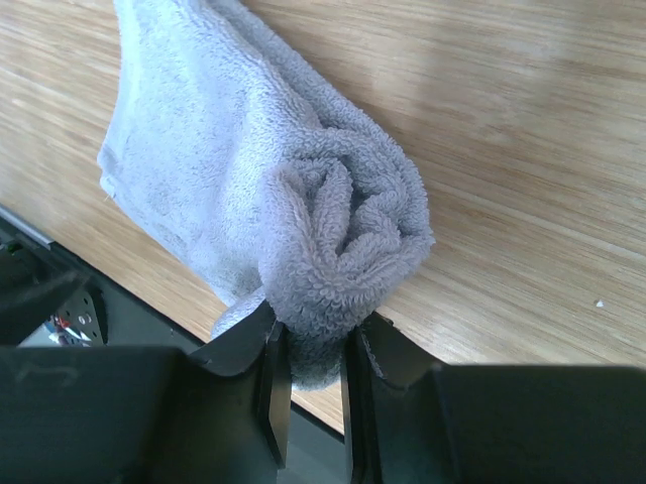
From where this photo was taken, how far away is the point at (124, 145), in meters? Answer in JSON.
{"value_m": 0.189}
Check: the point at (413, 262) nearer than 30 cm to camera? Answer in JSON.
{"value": true}
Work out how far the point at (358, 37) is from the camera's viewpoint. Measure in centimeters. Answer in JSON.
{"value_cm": 12.8}
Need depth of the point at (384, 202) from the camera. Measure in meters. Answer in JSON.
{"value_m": 0.126}
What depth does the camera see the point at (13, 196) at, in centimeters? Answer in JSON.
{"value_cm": 34.2}
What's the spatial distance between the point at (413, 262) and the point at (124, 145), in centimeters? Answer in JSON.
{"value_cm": 15.0}
